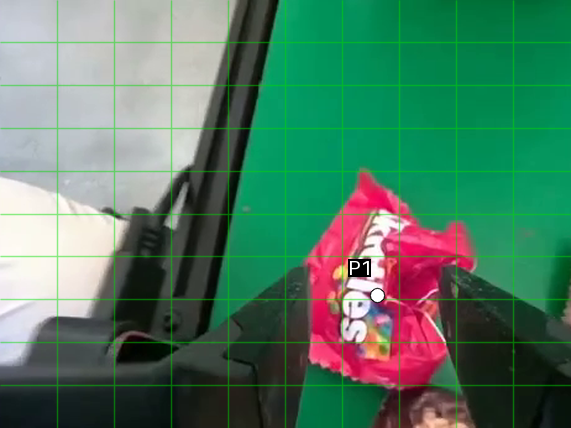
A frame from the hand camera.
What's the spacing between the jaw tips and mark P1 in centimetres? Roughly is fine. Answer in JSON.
{"estimate_cm": 3}
